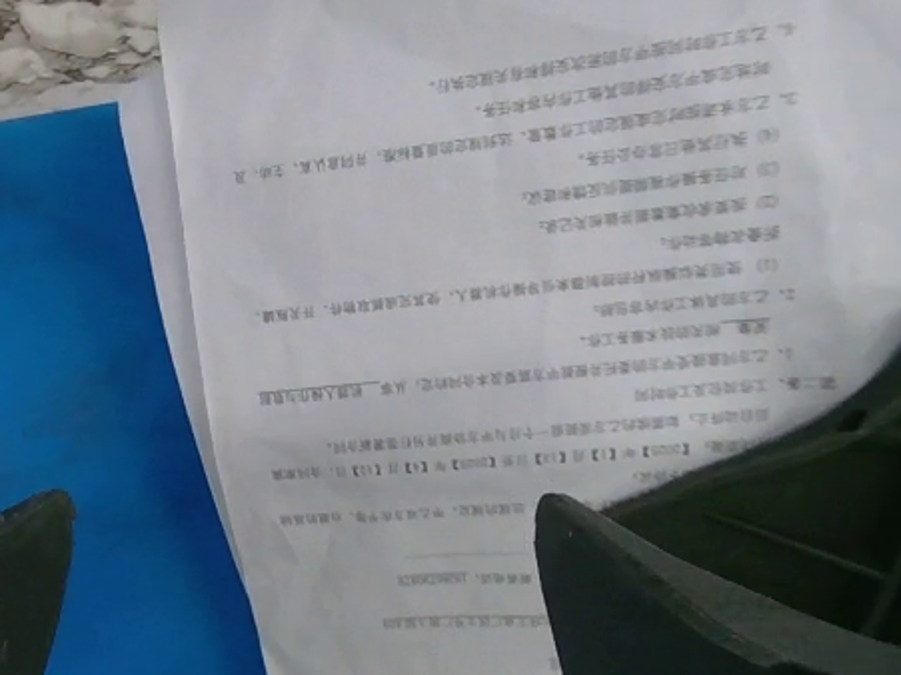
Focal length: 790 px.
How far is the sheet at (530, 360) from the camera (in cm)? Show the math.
Actual span ~ 20.8 cm
Edge pixels: (202, 360), (884, 360)
Span in the image = 884 - 202 = 682 px
Distance = focal length * actual span / span in the image = 790 * 20.8 / 682 = 24.1 cm
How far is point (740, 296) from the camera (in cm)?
23.0
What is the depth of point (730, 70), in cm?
22.2
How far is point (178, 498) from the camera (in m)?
0.344
